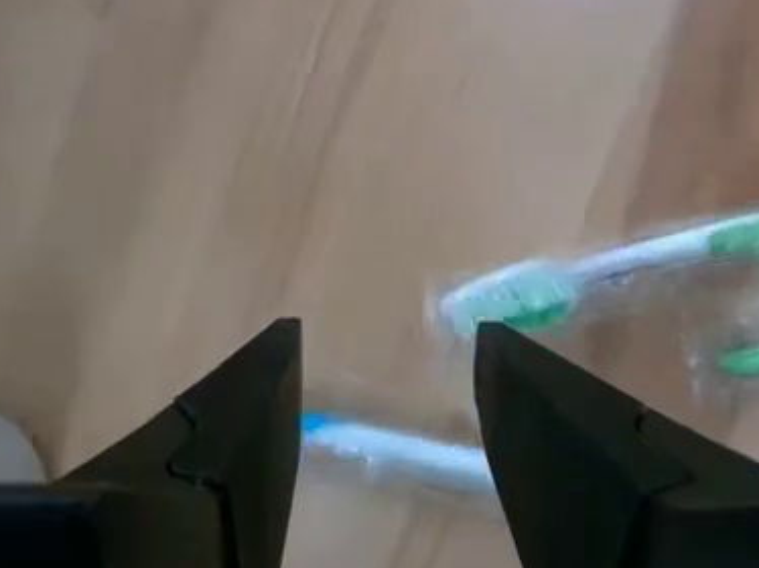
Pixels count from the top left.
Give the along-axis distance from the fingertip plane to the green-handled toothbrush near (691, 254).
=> around 0.058 m
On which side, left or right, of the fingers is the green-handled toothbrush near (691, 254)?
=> right
